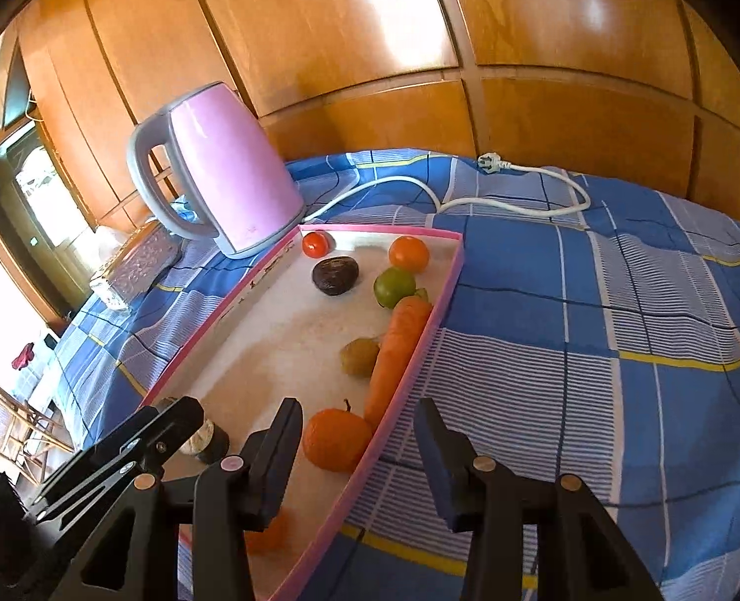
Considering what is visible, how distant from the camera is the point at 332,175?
0.493 metres

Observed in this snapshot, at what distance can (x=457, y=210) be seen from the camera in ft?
0.996

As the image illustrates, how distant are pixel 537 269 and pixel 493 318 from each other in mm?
72

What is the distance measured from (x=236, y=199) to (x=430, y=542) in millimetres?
389

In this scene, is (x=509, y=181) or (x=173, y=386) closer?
(x=173, y=386)

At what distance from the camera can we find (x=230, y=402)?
0.212 meters

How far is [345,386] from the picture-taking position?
0.202m

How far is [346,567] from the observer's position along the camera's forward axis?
11.4 cm

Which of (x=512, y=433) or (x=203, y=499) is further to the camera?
(x=512, y=433)

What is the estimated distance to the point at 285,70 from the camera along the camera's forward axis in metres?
0.390

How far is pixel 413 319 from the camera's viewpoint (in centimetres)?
19.5

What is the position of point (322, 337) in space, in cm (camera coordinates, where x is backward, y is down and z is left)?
(-24.1, 2.9, 3.8)

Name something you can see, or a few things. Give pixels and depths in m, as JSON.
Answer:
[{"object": "dark wrinkled fruit", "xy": [335, 275], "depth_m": 0.263}]

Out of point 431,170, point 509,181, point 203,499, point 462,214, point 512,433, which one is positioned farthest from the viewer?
point 431,170

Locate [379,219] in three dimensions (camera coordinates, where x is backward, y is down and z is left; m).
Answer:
(-0.331, -0.090, -0.011)

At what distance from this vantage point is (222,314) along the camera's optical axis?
26.3 centimetres

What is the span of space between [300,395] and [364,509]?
0.094 meters

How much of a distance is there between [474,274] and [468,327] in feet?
0.194
